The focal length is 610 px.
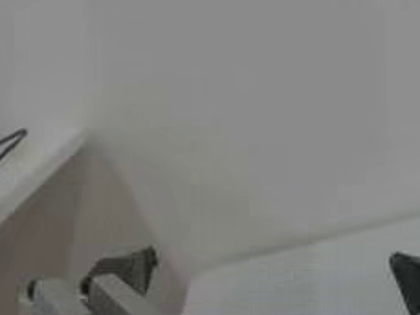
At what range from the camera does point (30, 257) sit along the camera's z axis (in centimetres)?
77.1

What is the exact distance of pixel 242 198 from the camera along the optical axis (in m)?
0.699

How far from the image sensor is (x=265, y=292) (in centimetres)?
63.8

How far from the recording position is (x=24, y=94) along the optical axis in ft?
2.289

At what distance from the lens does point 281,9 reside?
620 mm

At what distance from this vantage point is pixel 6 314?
80.4 centimetres

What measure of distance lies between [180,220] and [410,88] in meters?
0.302

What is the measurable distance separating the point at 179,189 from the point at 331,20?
258mm

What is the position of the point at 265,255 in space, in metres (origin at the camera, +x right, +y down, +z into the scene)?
(0.065, 0.113, 0.709)

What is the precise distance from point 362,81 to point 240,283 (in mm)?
254

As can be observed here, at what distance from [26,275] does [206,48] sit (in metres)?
0.371

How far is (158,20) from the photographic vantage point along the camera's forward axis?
2.115 ft

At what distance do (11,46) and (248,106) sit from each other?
0.893 ft

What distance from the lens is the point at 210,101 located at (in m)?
0.666

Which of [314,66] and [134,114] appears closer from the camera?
[314,66]

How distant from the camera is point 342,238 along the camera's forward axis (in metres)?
0.677

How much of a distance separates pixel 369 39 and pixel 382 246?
0.715ft

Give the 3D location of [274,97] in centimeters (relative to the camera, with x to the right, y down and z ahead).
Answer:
(7.1, -6.5, 65.3)

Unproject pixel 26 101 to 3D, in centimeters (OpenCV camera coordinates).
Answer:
(-20.8, -6.5, 70.1)
